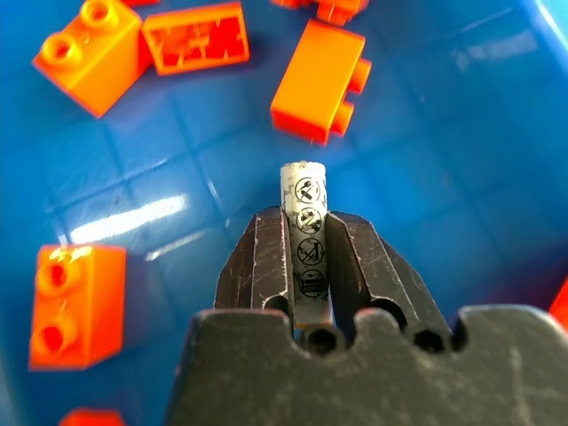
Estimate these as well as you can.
depth of the point at (229, 153)

approximately 0.116 m

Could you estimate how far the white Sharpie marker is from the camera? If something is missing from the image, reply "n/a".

n/a

Depth to the battery, please. If something is missing from the image, reply "n/a".

approximately 0.102 m

Can you measure the point at (541, 304) to the point at (202, 285)?

approximately 0.104 m

